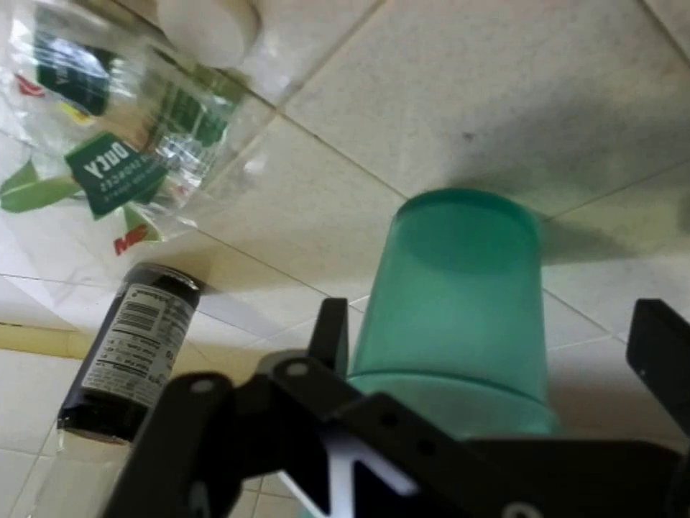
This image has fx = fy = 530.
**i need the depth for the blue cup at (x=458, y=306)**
Approximately 16.9 cm

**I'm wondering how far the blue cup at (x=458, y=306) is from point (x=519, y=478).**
Approximately 9.0 cm

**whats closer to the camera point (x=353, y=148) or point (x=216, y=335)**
Point (x=353, y=148)

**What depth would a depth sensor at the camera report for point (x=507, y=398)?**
Approximately 15.2 cm

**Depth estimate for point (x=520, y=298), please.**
Approximately 17.9 cm

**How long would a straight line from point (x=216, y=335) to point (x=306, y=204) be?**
Approximately 22.2 cm

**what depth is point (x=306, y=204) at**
Approximately 23.9 cm

